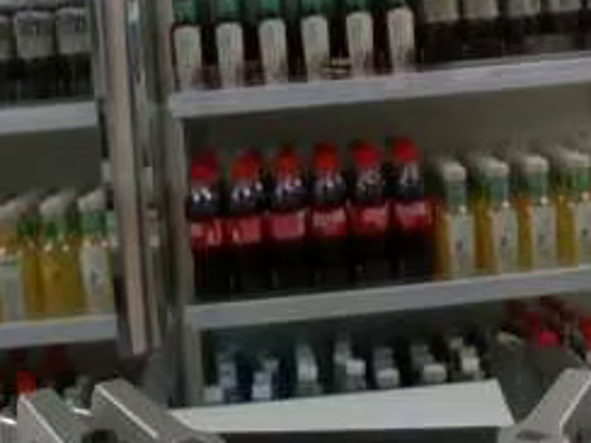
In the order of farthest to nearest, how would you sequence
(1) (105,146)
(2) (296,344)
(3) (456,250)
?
(2) (296,344)
(3) (456,250)
(1) (105,146)

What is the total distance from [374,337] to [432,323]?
12.0 centimetres

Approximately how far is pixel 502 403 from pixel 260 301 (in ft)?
2.48

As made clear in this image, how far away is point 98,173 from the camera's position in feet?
5.43

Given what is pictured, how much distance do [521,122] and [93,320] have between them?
943mm

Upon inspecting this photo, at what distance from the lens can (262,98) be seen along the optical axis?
1329mm

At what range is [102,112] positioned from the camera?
47.86 inches

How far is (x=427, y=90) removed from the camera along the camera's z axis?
1340 millimetres

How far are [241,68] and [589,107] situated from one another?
77.4cm

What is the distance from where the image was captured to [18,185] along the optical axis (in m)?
1.65

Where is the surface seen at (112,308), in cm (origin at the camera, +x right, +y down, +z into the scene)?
(-30.4, 14.4, 135.4)

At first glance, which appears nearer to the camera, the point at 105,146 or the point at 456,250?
the point at 105,146

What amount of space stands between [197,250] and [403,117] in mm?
547

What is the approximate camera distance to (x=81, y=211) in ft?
4.48

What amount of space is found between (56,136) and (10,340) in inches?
18.62

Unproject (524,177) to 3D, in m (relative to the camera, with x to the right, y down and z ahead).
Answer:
(0.385, -0.074, 1.337)

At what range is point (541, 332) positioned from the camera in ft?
4.62

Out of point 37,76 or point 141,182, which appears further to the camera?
point 37,76

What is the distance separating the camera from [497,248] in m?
1.34

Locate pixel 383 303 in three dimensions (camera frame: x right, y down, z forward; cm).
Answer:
(14.8, 13.6, 134.2)

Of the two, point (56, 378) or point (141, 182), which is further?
point (56, 378)

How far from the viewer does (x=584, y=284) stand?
1.33 m

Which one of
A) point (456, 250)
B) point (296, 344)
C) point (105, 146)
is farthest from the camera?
point (296, 344)
